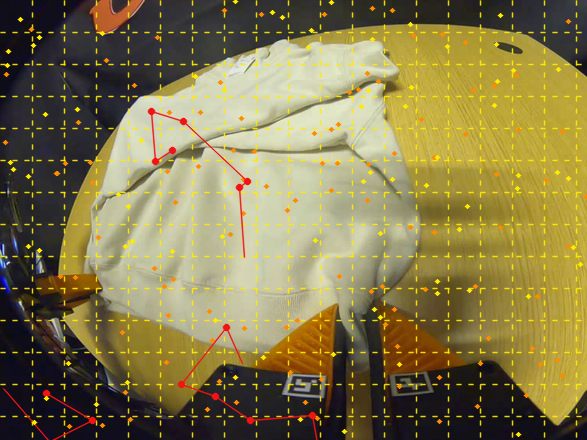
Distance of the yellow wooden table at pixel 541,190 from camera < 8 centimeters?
nope
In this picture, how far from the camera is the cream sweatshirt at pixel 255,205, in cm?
approximately 20.0 centimeters
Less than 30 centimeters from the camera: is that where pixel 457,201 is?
yep
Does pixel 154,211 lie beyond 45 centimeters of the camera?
nope
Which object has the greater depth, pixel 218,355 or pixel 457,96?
pixel 457,96
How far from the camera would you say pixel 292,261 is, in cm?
approximately 15.9 centimeters
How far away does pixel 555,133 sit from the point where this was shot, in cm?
approximately 12.2 centimeters
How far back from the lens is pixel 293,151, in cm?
approximately 21.8 centimeters
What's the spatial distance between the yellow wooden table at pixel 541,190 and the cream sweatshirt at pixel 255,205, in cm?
approximately 22.9 centimeters
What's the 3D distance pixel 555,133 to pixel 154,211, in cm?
approximately 42.3 centimeters
